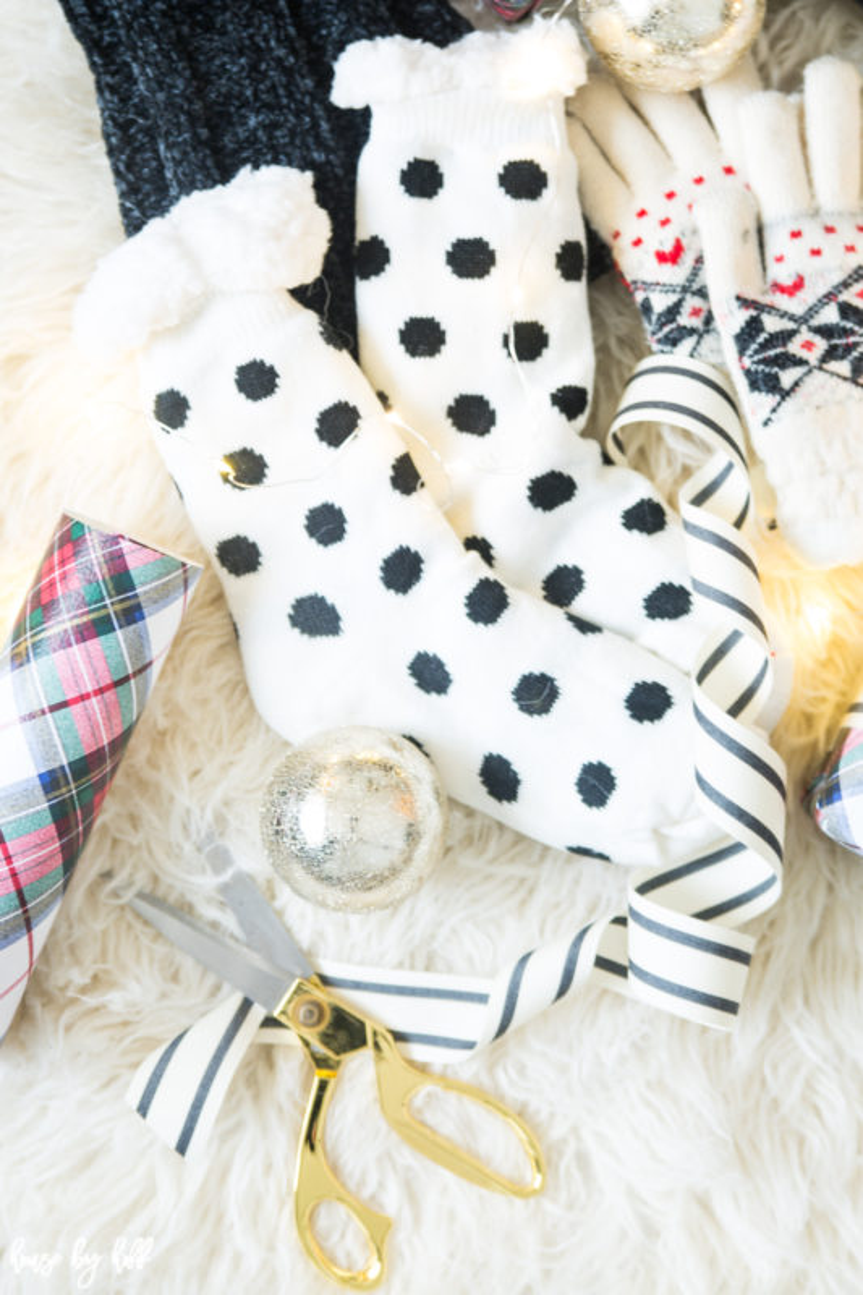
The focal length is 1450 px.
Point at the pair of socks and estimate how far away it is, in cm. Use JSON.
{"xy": [350, 497], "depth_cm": 59.7}
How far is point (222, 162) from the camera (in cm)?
59.7
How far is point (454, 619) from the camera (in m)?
0.597
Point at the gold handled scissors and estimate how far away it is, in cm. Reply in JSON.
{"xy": [327, 1052], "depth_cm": 59.0}
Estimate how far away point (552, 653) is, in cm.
59.3
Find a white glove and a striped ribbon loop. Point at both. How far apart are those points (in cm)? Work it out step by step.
White glove: at (659, 195), depth ≈ 61.4 cm
Striped ribbon loop: at (661, 900), depth ≈ 58.9 cm
Offset in the image plane ≈ 29.5 cm
Depth offset = 61.4 - 58.9 = 2.5 cm
Straight-line distance = √(offset in the image plane² + depth offset²) = √(29.5² + 2.5²) = 29.6 cm
